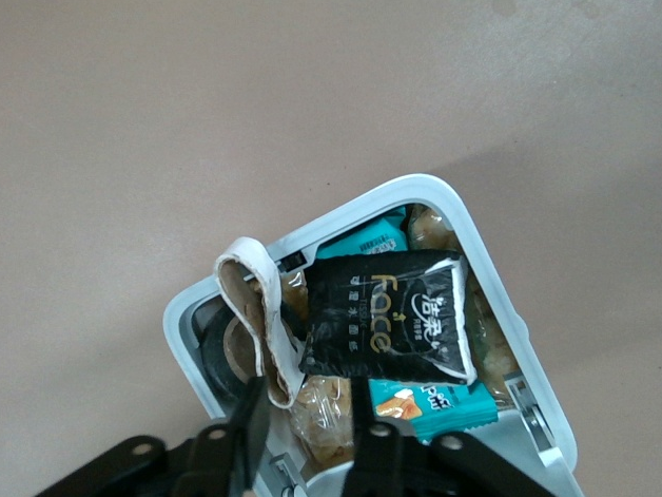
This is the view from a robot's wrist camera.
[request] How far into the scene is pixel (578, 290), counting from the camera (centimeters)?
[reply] 26.7 cm
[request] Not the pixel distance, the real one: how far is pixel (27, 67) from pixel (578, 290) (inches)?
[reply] 16.8 in
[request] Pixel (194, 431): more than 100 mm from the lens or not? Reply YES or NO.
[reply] YES
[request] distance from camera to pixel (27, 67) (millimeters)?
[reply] 307 mm
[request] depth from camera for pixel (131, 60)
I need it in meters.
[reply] 0.291 m
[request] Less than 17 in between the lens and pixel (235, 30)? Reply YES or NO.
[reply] YES
